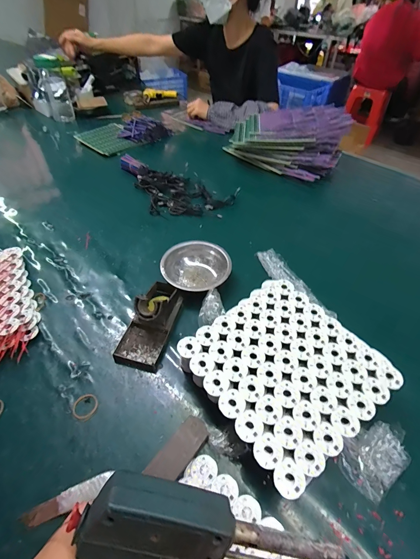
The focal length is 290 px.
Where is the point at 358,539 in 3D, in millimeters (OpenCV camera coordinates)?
(158, 278, 308)

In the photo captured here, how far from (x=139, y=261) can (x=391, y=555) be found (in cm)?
54.6

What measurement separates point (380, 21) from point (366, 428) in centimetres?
267.6

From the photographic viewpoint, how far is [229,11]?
3.033 ft

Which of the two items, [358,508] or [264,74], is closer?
[358,508]

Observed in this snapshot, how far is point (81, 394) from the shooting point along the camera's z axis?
402 millimetres

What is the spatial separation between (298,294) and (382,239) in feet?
1.501

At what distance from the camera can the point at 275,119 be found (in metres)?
0.833

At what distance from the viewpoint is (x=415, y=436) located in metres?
0.381

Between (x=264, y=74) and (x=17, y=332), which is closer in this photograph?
(x=17, y=332)

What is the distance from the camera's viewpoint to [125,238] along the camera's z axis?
2.106 feet

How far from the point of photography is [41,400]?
39.5 centimetres

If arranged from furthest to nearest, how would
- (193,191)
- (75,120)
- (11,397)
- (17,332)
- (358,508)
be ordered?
(75,120) → (193,191) → (17,332) → (11,397) → (358,508)

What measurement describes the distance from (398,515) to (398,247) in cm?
61.2

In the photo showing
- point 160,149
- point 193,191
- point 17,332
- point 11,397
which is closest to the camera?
point 11,397

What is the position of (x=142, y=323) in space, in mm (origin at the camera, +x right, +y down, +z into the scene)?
(-110, 72, 472)

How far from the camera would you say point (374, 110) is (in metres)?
2.289

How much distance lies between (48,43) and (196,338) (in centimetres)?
153.4

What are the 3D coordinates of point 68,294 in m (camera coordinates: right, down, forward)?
(-0.255, 0.028, 0.521)

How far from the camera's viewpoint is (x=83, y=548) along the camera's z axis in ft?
0.553

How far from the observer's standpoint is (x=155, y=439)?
0.367m

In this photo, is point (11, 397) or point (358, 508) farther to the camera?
point (11, 397)

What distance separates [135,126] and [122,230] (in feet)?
1.534
